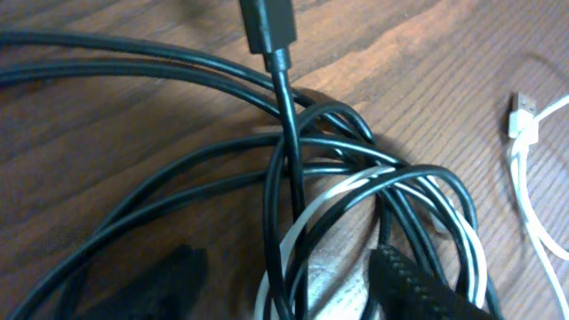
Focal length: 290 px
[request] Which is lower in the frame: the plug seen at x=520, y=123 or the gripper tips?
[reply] the gripper tips
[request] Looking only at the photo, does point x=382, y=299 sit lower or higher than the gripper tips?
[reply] lower
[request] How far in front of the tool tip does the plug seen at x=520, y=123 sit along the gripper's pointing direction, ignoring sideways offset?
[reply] approx. 0.082 m
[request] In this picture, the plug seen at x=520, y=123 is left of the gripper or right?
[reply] right
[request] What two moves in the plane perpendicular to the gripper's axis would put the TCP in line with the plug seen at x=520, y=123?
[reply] 0.131 m right / 0.021 m up
